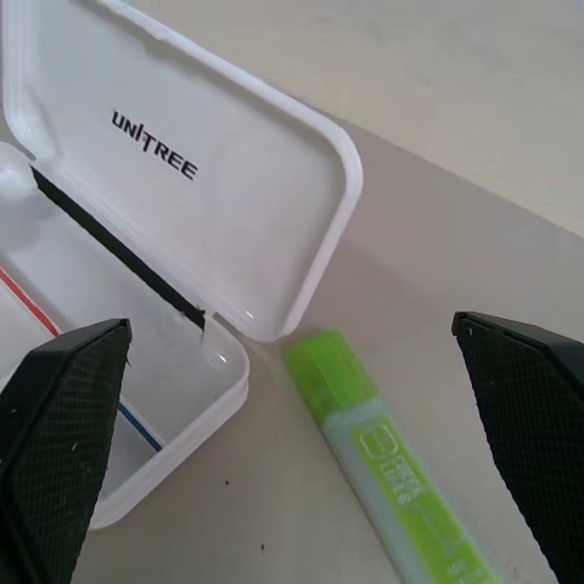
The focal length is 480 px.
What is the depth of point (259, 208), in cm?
17.2
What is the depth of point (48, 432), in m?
0.065
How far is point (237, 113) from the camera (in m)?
0.165
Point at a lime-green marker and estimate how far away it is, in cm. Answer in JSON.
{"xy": [392, 460], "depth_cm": 17.1}
